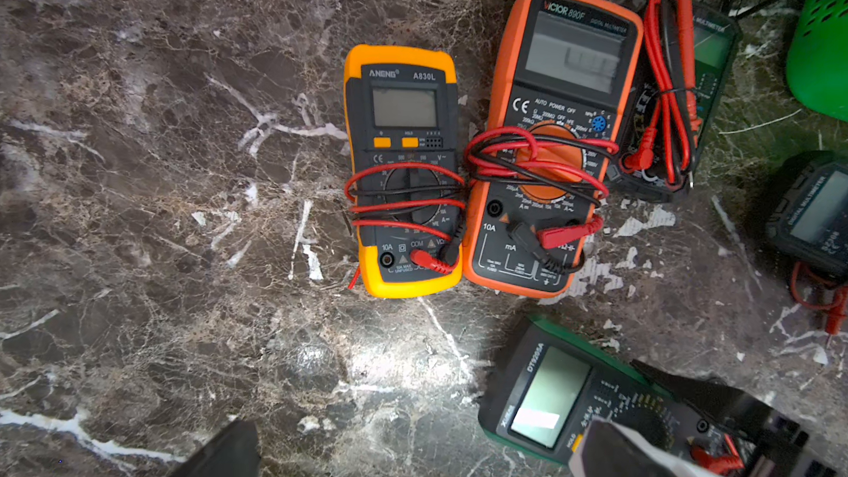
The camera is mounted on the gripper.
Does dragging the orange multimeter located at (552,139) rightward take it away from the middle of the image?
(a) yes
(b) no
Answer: (a)
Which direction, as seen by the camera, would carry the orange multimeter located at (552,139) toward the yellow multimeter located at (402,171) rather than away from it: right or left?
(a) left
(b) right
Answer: (a)
